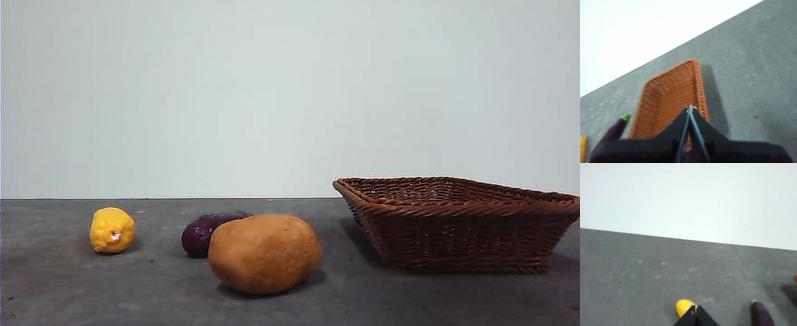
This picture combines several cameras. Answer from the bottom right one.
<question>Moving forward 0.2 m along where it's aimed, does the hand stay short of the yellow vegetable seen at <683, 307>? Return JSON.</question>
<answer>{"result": true}</answer>
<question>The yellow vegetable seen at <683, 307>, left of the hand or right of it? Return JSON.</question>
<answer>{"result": "left"}</answer>
